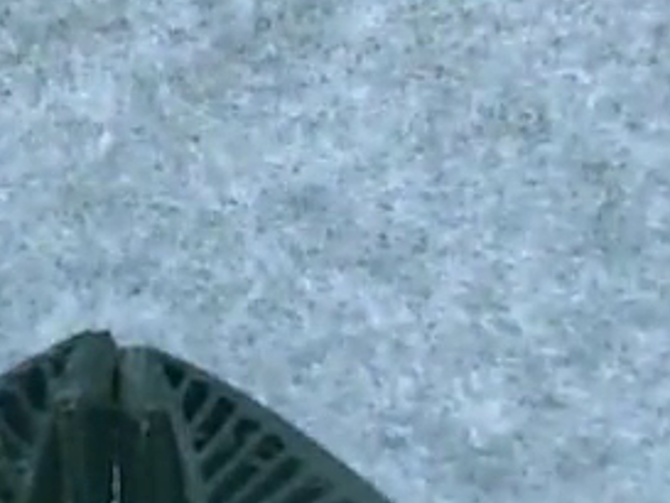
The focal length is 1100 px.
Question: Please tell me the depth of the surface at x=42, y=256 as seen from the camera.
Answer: Estimated at 6.5 in.

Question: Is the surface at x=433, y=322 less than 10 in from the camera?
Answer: Yes.

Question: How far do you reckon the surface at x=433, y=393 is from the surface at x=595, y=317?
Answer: ~1.0 in

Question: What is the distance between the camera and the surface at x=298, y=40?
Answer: Approximately 6.5 in.

